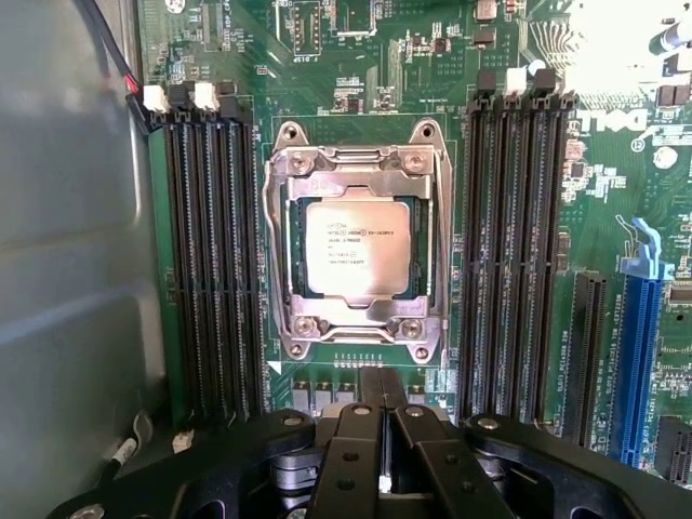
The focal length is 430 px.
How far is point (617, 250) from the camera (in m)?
0.175
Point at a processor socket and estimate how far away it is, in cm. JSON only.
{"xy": [357, 215], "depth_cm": 17.4}
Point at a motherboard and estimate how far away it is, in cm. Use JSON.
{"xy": [438, 189], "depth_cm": 17.3}
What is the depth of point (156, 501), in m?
0.074
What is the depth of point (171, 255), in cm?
19.2
